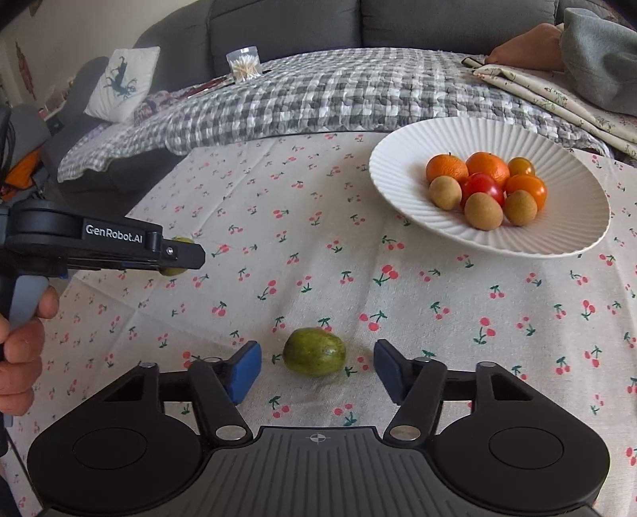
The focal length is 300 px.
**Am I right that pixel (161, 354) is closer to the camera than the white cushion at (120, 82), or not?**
yep

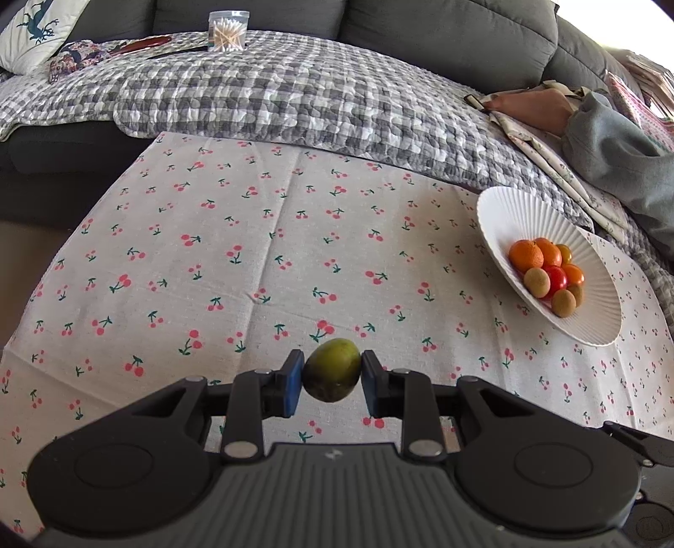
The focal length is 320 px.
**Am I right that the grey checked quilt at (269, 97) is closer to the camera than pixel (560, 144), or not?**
yep

